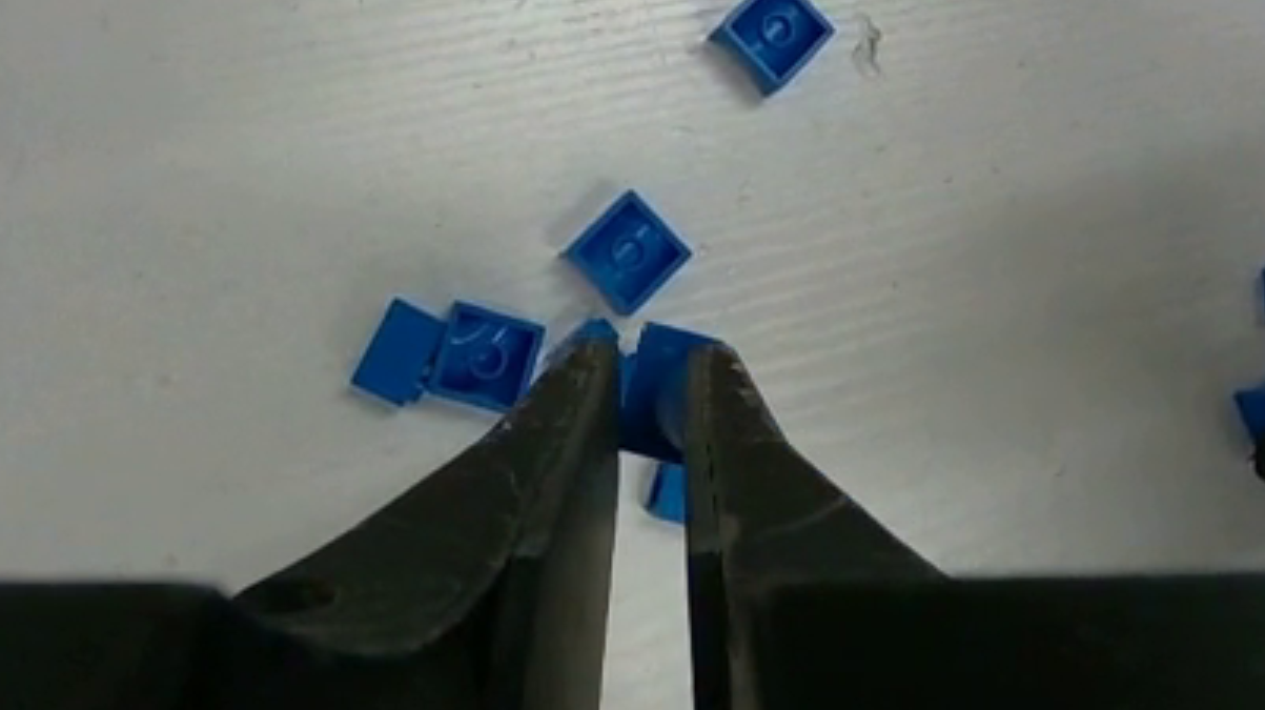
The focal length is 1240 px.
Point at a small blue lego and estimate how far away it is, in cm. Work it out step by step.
Pixel: (771, 29)
Edge pixels: (742, 1), (805, 64)
Span in the image = √((805 - 742)² + (64 - 1)²) = 89 px
Physical span ≈ 1.6 cm
Distance from the camera = focal length × physical span / span in the image = 1240 × 1.6 / 89 = 22.3 cm
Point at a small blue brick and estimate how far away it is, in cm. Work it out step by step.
Pixel: (392, 367)
Edge pixels: (382, 394), (424, 310)
Span in the image = √((424 - 382)² + (394 - 310)²) = 94 px
Physical span ≈ 1.5 cm
Distance from the camera = focal length × physical span / span in the image = 1240 × 1.5 / 94 = 19.8 cm
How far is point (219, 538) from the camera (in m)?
0.198
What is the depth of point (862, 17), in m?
0.234
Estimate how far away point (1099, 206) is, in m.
0.244
